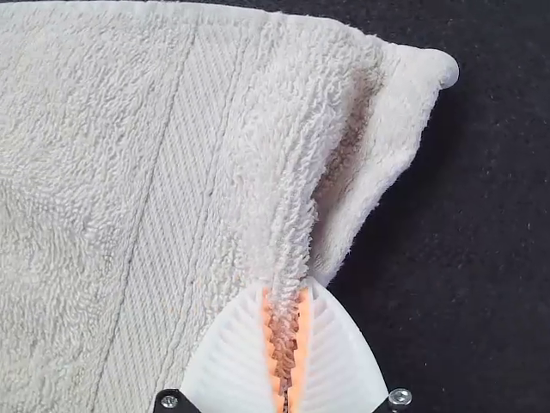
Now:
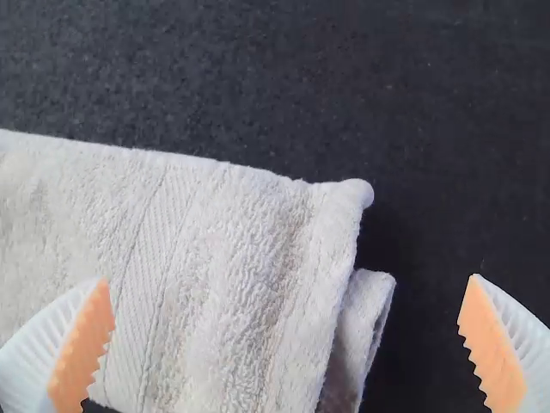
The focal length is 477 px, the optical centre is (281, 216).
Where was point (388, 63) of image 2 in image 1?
out of view
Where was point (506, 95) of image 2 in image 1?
out of view
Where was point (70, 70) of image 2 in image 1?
out of view
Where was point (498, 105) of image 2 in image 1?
out of view
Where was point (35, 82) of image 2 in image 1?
out of view
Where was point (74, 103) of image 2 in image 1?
out of view
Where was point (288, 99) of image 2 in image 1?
out of view
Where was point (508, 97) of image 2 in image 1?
out of view
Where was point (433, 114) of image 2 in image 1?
out of view
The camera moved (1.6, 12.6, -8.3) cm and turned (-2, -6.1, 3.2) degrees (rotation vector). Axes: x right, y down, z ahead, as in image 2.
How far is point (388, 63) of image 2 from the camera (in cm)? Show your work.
In image 1: out of view, so can't triangulate
Depth by eye: about 18.0 cm
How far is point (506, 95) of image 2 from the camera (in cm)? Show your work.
In image 1: out of view, so can't triangulate
Depth by eye: about 16.9 cm
